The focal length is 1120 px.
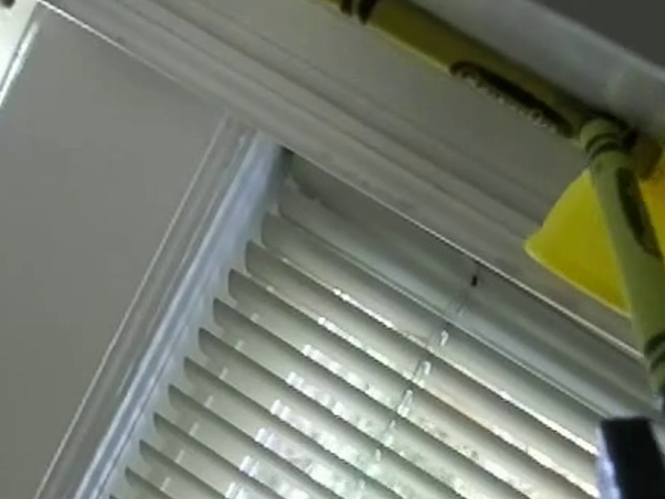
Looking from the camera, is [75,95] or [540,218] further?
[75,95]

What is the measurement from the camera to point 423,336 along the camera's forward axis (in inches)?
24.27

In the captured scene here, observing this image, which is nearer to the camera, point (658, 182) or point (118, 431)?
point (658, 182)

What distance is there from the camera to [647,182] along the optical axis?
0.763 feet

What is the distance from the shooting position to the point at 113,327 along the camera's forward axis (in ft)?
2.12

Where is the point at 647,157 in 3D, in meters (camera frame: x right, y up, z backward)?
(0.065, 0.019, -0.228)

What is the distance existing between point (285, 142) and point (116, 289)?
12.9 cm

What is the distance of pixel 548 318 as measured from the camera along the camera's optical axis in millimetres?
586

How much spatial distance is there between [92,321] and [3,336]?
0.187 ft

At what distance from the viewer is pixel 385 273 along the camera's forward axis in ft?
2.05

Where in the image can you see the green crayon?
(641, 257)

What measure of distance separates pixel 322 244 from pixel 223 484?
0.503ft

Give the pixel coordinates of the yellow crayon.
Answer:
(461, 51)

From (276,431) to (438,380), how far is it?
10.3 cm

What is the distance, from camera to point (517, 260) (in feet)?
1.85

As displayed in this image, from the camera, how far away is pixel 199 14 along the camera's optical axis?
2.063 feet

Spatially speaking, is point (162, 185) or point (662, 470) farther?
point (162, 185)

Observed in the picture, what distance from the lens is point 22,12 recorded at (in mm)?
673

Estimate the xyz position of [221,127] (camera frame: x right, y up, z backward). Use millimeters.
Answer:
(-58, 65, -628)
